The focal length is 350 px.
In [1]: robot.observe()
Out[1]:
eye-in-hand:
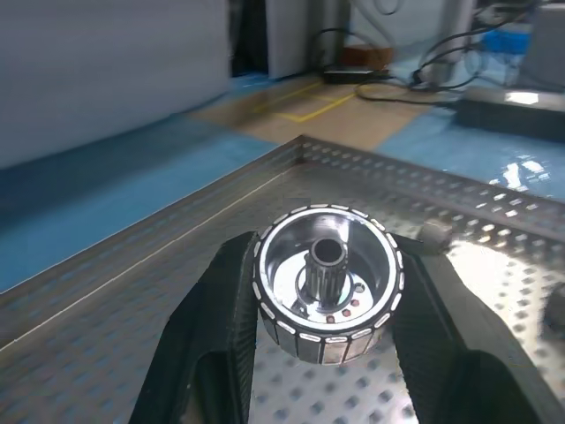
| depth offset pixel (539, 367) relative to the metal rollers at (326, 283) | 15 centimetres |
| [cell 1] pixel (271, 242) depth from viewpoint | 9 centimetres |
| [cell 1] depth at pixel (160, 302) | 29 centimetres |
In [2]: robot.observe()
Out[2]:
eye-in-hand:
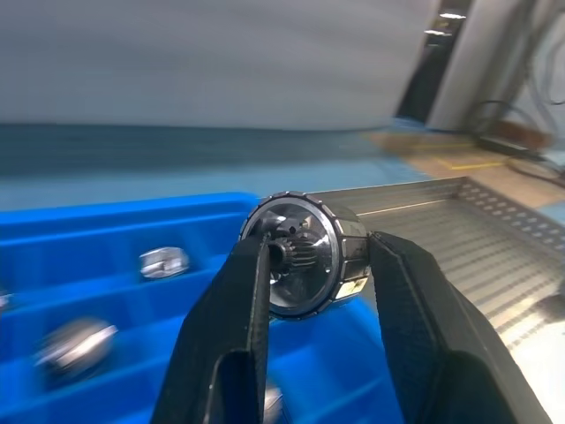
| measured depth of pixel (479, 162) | 80 centimetres |
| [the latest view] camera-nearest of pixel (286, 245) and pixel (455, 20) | pixel (286, 245) |
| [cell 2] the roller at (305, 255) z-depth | 10 centimetres |
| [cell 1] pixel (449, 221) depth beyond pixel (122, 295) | 9 centimetres |
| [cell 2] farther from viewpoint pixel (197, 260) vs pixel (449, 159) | pixel (449, 159) |
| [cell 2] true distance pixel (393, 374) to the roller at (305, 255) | 4 centimetres |
